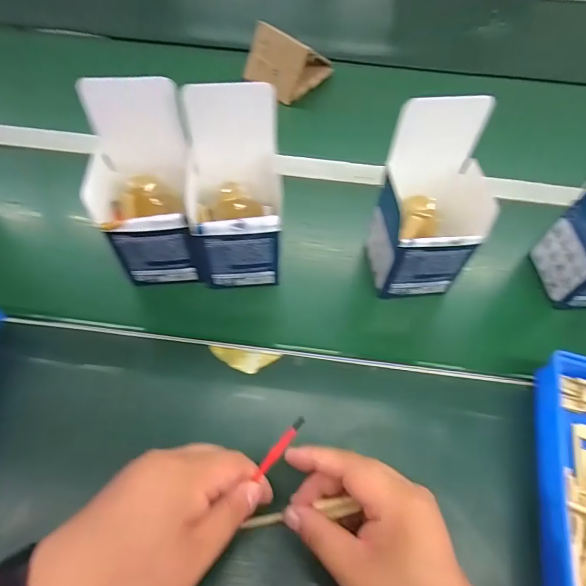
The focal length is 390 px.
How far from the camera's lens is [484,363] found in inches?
21.26

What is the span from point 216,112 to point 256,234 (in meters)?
0.114

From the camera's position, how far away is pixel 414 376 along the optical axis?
1.230 feet

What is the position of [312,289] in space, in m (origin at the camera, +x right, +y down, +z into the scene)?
(0.024, -0.004, 0.499)

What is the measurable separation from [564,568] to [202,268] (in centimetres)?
38.8

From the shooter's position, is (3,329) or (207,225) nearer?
(207,225)

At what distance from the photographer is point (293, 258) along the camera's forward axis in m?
0.485

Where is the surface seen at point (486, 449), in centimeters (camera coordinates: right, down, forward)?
(17.0, 13.7, 34.4)

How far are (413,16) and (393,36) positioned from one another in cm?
8.1

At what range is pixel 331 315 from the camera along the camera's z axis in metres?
0.508

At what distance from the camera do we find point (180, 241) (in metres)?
0.378

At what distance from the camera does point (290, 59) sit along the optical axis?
0.585 meters

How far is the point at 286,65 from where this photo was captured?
592mm

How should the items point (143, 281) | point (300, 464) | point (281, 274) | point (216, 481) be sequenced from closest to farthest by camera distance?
point (216, 481), point (300, 464), point (143, 281), point (281, 274)

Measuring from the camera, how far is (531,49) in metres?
0.712

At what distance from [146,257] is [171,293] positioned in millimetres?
72

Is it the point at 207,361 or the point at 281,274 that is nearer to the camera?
the point at 207,361

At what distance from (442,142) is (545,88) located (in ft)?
1.521

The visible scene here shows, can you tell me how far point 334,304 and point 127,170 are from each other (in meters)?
0.283

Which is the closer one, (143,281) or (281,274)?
(143,281)

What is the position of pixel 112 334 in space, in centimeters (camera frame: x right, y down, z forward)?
(-18.4, 4.3, 40.0)

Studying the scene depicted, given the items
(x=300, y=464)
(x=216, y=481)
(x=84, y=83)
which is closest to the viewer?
(x=216, y=481)

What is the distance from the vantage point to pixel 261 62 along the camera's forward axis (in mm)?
616
